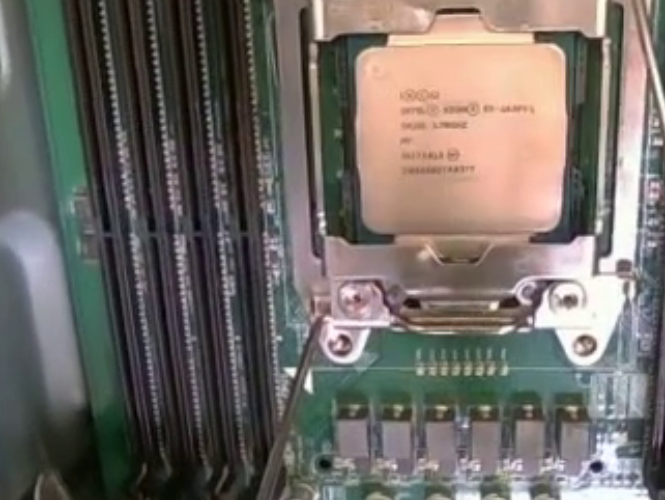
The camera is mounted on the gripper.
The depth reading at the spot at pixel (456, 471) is 19.4 cm.
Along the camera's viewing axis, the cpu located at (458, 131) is 16.7 cm out.
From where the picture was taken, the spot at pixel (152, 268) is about 19.0 cm away.
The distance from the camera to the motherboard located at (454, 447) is 18.6 cm.
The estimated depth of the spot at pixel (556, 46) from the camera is 16.0 cm.
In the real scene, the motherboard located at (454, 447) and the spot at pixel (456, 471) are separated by 1.1 cm, point to point.
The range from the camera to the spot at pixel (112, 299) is 19.4 cm.
